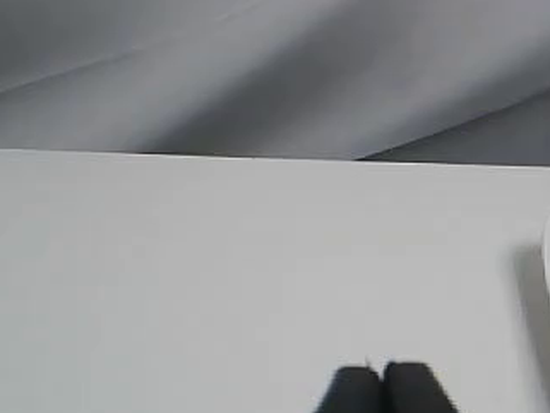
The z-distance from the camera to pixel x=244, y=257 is 535 mm.
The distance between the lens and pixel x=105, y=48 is 877 mm.
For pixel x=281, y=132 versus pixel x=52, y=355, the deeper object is pixel x=281, y=132.
